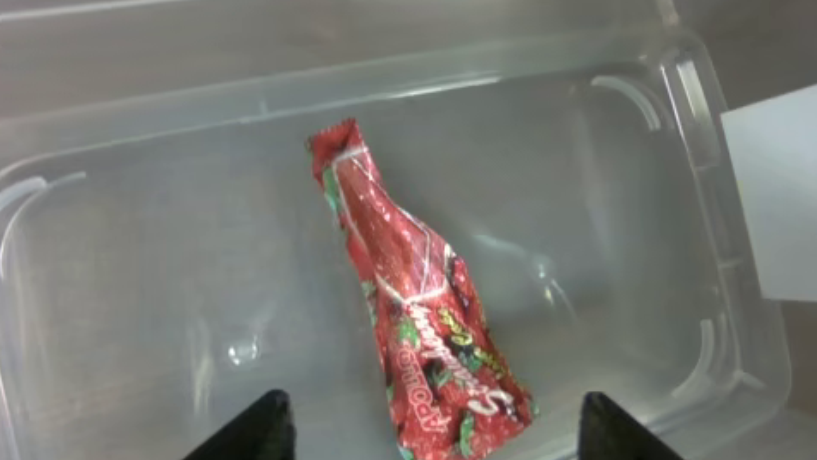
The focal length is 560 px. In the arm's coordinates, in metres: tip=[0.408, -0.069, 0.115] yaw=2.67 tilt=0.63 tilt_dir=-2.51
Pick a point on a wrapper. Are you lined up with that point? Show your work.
Wrapper: at (459, 400)
Where the gripper would land if lowered straight down: (337, 343)
Error right in the image ≈ 0.042 m
Error up in the image ≈ -0.020 m
Image right, in the arm's axes = (cos(yaw), sin(yaw)) = (cos(2.67), sin(2.67)) = (-0.891, 0.454)
Image up, in the arm's axes = (-sin(yaw), cos(yaw)) = (-0.454, -0.891)
Move = error right × image right + error up × image up = 0.042 × (-0.891, 0.454) + (-0.020) × (-0.454, -0.891) = (-0.028, 0.037) m
New position = tip + move = (0.408, -0.069) + (-0.028, 0.037) = (0.380, -0.032) m
Distance to move = √((-0.028)² + 0.037²) = 0.046 m
Lined up (within 0.02 m)? 0.046 ≥ 0.02, so no
